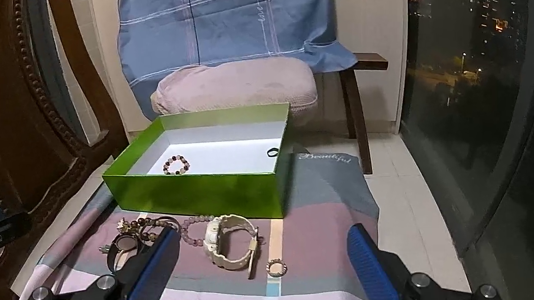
What is the true 3D distance from the pink cushion @ (277, 79) to the box @ (220, 155)? Give it in cm. A rough figure will do. Just the number.
=> 22
how wide the cream watch is? Give it in cm. A rough figure will do. Just the number.
=> 6
Depth to the cream watch, please. Give it in cm. A rough figure will do. Just the number.
=> 31
